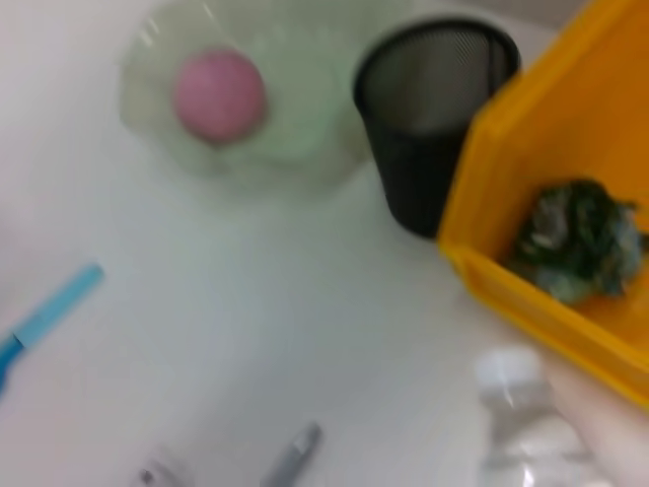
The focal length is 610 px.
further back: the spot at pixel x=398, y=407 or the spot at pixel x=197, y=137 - The spot at pixel x=197, y=137.
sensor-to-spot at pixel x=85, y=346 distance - 0.403 m.
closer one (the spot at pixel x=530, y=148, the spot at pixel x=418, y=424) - The spot at pixel x=530, y=148.
